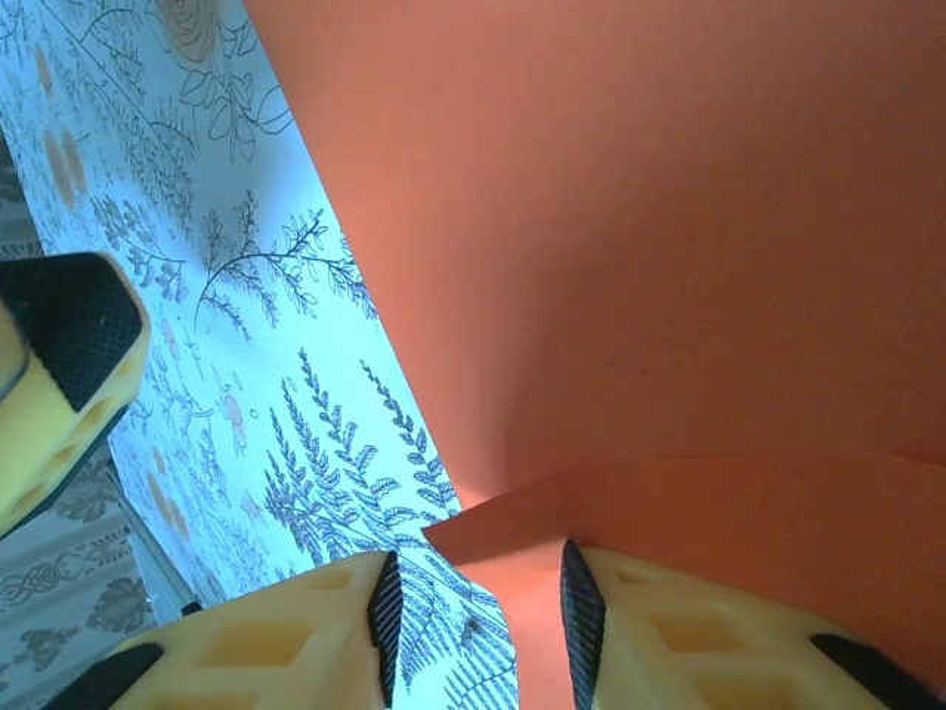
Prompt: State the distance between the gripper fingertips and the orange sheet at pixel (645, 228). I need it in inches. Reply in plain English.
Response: Distance is 2.3 in.

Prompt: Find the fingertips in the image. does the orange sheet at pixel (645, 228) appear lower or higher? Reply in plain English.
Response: In the image, the orange sheet at pixel (645, 228) appears higher than the fingertips.

